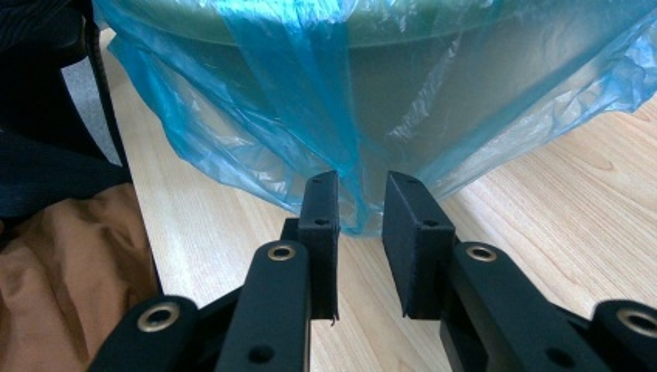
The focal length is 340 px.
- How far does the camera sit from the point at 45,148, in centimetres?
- 37.0 cm
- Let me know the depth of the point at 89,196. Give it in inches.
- 16.6 in
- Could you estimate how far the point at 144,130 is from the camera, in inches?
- 13.4 in
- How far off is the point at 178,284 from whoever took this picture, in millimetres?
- 254 mm
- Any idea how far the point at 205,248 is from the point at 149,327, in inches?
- 8.8 in
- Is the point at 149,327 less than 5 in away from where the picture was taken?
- yes
